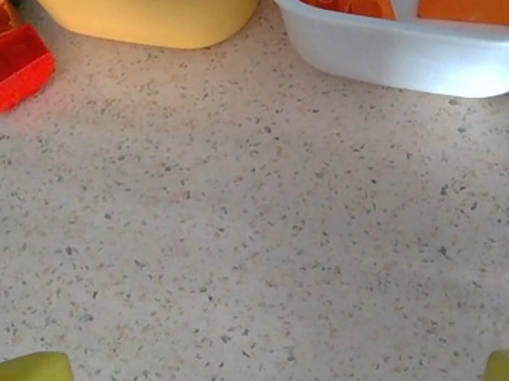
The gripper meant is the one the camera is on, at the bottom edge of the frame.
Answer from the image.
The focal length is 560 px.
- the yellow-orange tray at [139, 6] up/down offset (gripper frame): up: 2.2 cm
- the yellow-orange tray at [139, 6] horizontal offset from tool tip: left: 7.1 cm
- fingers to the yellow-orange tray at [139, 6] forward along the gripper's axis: 23.3 cm
